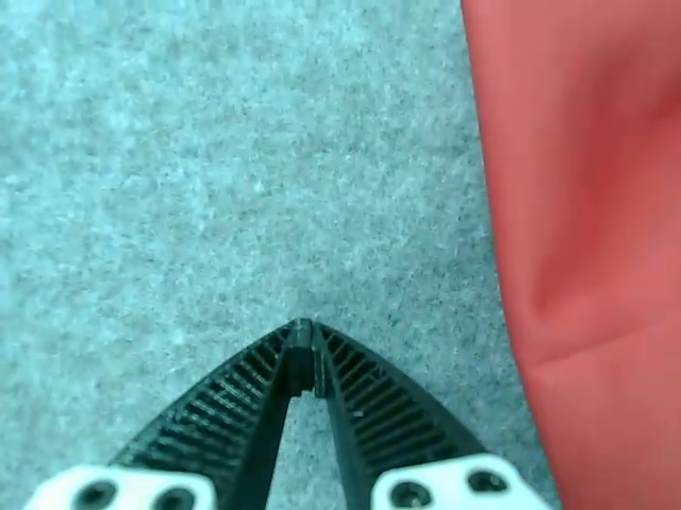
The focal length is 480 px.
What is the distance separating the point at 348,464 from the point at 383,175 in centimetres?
8.5

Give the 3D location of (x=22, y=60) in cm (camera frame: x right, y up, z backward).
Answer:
(-9.1, 5.7, -14.4)

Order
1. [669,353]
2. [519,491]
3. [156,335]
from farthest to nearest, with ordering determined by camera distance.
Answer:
[156,335], [669,353], [519,491]

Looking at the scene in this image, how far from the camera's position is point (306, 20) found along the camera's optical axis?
0.148 metres

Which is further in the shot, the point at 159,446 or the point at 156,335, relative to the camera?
the point at 156,335

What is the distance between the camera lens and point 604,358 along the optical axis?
0.118m

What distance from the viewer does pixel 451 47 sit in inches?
5.87

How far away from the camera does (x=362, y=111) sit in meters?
0.146

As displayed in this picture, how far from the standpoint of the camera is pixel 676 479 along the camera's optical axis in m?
0.111

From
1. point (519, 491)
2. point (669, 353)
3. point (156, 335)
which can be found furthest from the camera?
point (156, 335)

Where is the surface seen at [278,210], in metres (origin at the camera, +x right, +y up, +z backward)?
(-0.015, 0.012, -0.142)

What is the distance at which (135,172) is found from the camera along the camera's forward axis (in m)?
0.141

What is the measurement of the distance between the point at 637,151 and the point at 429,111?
2.21 inches

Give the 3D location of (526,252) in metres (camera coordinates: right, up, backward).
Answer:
(0.051, 0.000, -0.125)

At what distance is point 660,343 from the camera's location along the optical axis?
11.4cm

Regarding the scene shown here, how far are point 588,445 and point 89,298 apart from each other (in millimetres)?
137

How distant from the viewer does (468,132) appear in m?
0.147

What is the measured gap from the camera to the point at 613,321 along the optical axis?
11.9cm

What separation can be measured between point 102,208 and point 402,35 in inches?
4.06

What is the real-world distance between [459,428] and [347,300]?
0.058m

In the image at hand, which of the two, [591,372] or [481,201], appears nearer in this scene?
[591,372]

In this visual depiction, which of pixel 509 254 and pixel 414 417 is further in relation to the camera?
pixel 509 254

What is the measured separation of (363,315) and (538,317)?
4.6 cm
